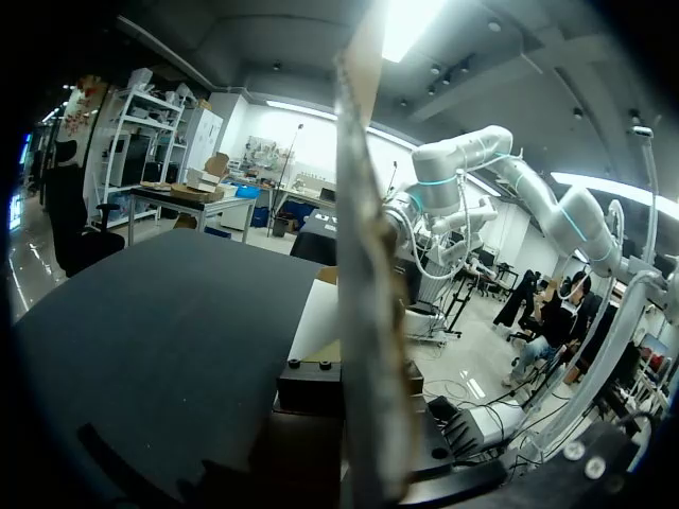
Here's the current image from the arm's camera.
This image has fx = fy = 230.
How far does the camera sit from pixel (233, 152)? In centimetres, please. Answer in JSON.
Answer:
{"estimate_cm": 389.1}
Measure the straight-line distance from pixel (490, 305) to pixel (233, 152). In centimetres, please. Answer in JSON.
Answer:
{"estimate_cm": 608.4}
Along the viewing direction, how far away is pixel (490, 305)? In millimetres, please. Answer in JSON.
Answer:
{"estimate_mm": 3595}
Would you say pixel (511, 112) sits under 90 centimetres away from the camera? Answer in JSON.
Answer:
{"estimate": false}
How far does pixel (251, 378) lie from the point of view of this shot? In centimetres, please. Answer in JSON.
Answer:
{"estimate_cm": 23.8}
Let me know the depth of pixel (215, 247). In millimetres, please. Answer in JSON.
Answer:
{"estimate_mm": 566}
